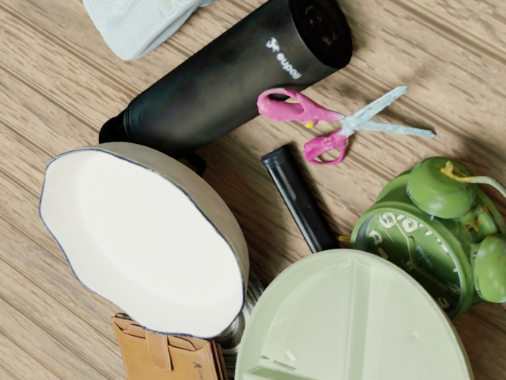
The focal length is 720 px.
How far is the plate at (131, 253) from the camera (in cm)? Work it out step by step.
Edges: (46, 165), (243, 305)
Actual size ≈ 21.3 cm
Size in the image = √((243 − 46)² + (305 − 165)²) = 242 px
Distance from the camera = focal length × actual size ÷ size in the image = 720 × 21.3 ÷ 242 = 63.4 cm
